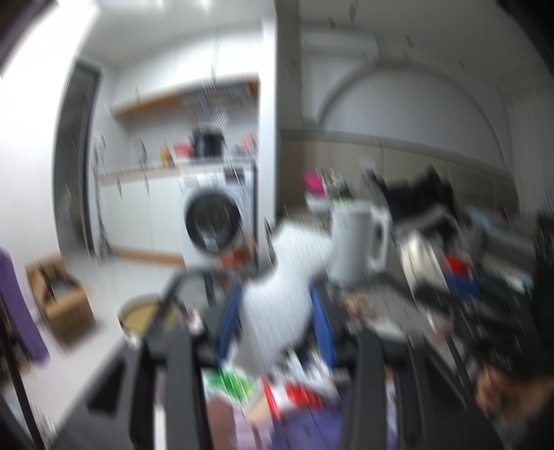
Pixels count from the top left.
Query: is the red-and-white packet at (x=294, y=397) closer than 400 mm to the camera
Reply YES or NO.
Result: YES.
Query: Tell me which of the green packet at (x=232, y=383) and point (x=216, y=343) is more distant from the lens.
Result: The green packet at (x=232, y=383).
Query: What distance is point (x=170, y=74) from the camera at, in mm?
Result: Approximately 1507 mm.
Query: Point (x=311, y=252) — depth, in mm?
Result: Approximately 119 mm.
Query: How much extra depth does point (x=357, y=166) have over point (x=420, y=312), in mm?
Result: Approximately 1538 mm.
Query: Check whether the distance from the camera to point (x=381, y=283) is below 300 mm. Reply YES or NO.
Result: NO.
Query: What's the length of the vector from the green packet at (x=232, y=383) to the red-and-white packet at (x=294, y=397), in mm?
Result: Approximately 96 mm.
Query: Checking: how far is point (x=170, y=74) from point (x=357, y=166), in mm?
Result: Approximately 2122 mm.
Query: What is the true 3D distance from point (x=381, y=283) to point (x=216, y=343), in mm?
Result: Approximately 623 mm.
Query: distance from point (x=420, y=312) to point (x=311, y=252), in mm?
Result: Approximately 475 mm.
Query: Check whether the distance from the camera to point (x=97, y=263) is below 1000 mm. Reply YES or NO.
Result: NO.
